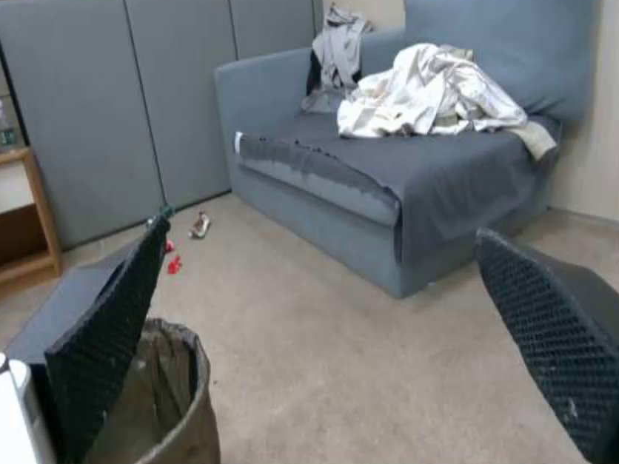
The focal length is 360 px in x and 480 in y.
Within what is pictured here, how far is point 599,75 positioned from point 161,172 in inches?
71.58

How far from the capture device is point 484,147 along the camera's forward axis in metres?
1.03

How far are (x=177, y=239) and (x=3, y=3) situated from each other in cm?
100.2

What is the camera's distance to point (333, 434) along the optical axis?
2.214 ft

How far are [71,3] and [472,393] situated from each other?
74.15 inches

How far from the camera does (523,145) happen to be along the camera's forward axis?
1.09m

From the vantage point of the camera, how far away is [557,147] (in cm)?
117.9

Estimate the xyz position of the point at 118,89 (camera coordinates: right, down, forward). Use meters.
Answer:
(-0.915, -0.510, 1.689)

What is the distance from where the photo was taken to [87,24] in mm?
1582

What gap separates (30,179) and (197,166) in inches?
30.19

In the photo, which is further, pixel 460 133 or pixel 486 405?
pixel 460 133

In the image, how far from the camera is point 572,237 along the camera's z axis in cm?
114.5

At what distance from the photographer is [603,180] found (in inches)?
46.49

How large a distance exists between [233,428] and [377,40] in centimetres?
137.7

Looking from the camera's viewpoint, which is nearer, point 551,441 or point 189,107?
point 551,441

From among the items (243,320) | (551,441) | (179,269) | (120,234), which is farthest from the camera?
(120,234)

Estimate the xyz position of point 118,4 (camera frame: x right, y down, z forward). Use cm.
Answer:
(-88.0, -78.7, 162.7)

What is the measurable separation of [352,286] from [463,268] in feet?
1.10

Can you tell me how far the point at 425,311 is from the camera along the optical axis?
957 millimetres

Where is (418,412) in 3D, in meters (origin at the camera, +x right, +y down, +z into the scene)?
(0.212, 0.266, 0.703)

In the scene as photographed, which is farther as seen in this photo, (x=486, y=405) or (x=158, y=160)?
(x=158, y=160)

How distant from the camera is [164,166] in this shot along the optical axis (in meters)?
1.86

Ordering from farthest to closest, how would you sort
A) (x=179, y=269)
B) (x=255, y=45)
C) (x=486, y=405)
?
(x=255, y=45)
(x=179, y=269)
(x=486, y=405)
